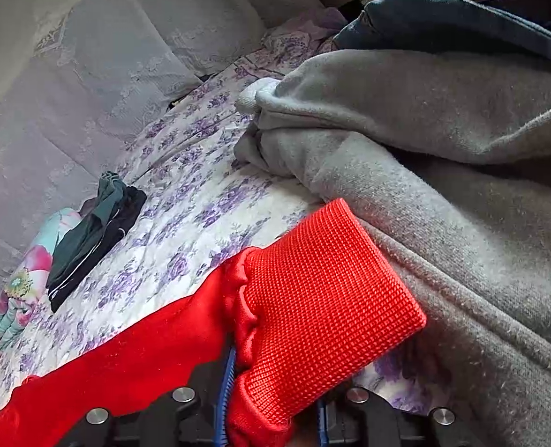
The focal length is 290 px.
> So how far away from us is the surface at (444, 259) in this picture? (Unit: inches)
Close to 3.2 in.
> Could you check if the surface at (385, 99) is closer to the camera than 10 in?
Yes.
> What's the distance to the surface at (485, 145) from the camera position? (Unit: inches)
Close to 3.8 in.
